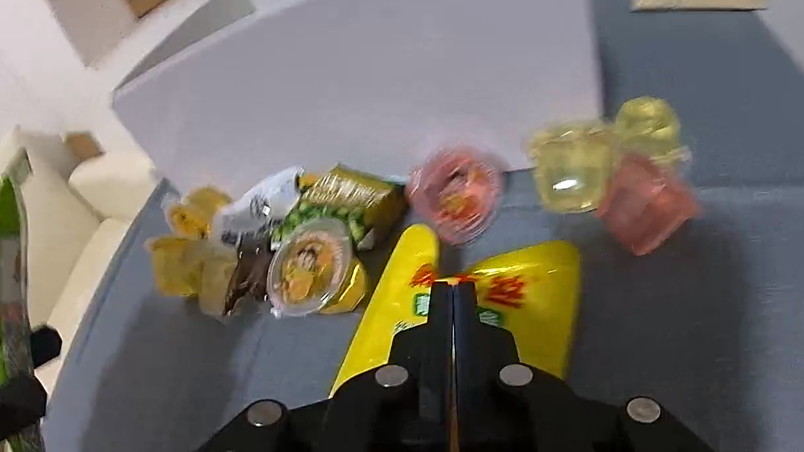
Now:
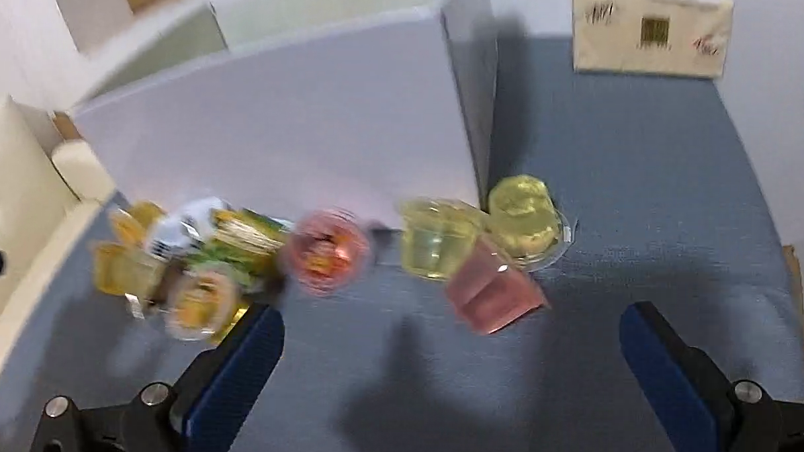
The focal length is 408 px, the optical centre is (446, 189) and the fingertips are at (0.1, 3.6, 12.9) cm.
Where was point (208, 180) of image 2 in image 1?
[275, 154]
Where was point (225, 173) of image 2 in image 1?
[297, 139]
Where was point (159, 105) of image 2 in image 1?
[213, 70]
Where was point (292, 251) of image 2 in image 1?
[423, 192]
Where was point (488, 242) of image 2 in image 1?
[641, 157]
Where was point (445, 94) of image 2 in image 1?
[572, 7]
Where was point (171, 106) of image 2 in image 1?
[228, 68]
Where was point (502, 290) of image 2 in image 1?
[662, 202]
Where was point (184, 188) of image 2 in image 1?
[247, 169]
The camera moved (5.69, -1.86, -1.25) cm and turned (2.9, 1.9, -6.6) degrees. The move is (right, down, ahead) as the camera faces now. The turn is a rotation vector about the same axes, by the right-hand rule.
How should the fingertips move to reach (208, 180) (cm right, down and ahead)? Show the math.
Match in image 1: (275, 154)
Lens distortion: too large to triangulate
Estimated depth ≈ 21.9 cm
Right of the camera ≈ -14.6 cm
Down from the camera ≈ -0.5 cm
From the fingertips = (right, down, depth) - fingertips = (-14.6, -0.5, 21.9) - (0.1, 3.6, 12.9) = (-14.7, -4.1, 9.0) cm
Would closing now pinch that exact spot? no
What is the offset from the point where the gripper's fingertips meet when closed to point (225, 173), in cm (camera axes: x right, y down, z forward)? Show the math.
Match in image 1: (297, 139)
Lens distortion: too large to triangulate
Estimated depth ≈ 21.1 cm
Right of the camera ≈ -12.8 cm
Down from the camera ≈ -1.0 cm
From the fingertips = (right, down, depth) - fingertips = (-12.8, -1.0, 21.1) - (0.1, 3.6, 12.9) = (-12.9, -4.6, 8.2) cm
Would closing now pinch that exact spot? no
